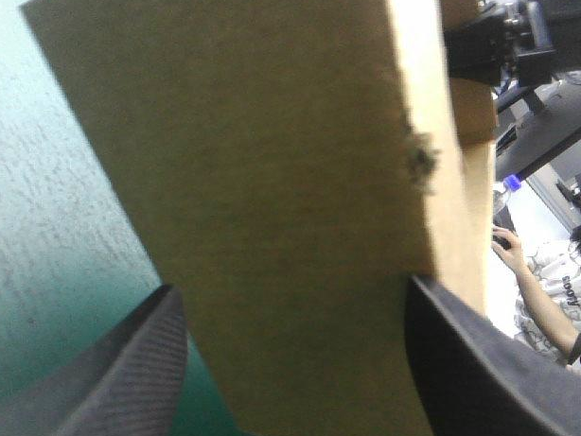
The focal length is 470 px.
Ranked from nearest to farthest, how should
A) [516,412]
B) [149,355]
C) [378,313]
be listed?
[516,412]
[149,355]
[378,313]

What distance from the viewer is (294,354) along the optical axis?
15.1cm

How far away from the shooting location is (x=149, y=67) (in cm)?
11.3

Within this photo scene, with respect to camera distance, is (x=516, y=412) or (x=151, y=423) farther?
(x=151, y=423)

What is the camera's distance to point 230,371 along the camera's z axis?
16.6 cm

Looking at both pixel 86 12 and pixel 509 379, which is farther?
pixel 86 12

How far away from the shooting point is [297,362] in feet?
0.500

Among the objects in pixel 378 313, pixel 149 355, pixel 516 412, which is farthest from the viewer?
pixel 378 313

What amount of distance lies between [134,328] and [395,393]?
8.7cm

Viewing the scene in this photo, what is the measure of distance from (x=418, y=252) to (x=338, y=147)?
0.111ft

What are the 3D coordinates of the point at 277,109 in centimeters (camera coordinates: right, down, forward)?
(-0.3, -2.6, 11.0)

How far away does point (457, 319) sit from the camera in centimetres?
9.4

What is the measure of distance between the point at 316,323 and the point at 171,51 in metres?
0.086

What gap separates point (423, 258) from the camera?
11.9 cm

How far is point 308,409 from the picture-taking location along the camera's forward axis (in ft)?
0.537

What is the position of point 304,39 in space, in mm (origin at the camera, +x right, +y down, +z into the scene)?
(3, -39, 100)

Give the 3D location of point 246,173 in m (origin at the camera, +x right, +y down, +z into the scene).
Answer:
(-0.011, -0.012, 0.121)

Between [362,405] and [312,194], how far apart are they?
0.248 ft

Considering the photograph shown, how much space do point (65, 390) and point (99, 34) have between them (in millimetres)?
82

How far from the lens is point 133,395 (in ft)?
0.284

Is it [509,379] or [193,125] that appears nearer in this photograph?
[509,379]

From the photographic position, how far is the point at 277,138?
113 millimetres
